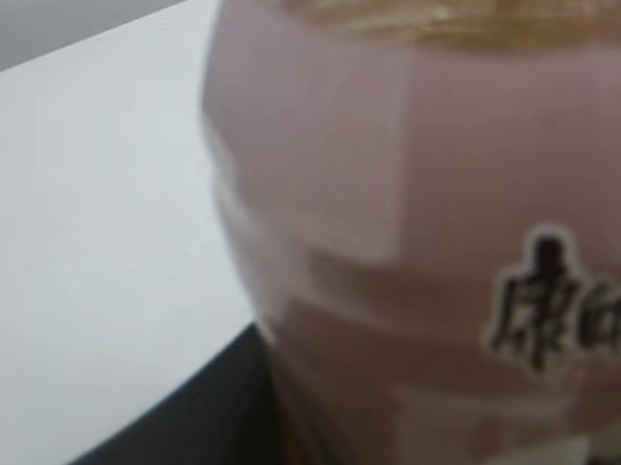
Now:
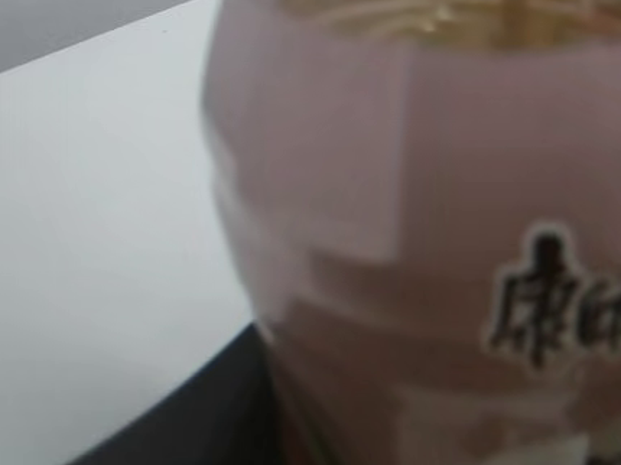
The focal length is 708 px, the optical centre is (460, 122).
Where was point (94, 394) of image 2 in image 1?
[93, 396]
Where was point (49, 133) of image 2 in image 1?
[48, 133]
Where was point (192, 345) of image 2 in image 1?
[192, 347]
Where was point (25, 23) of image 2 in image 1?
[23, 23]
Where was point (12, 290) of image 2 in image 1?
[10, 292]
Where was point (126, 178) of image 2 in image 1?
[125, 178]
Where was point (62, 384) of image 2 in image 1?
[61, 386]
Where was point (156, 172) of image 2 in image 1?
[155, 172]
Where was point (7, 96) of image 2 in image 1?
[6, 95]
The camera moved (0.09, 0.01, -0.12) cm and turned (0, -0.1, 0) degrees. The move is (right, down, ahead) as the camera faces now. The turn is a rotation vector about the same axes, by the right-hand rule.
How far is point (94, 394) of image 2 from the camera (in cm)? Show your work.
In image 1: (93, 396)
Lens distortion: small
Without the rotation = (93, 396) rotated by (0, 0.1, 0) degrees = (95, 396)
Disparity in y = 396 − 394 = 2 px, too small to triangulate
Depth ≈ 21.5 cm
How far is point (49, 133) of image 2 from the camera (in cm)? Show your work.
In image 1: (48, 133)
Lens distortion: small
Without the rotation = (48, 133) rotated by (0, 0.1, 0) degrees = (50, 133)
Disparity in x = 50 − 49 = 1 px, too small to triangulate
Depth ≈ 33.9 cm
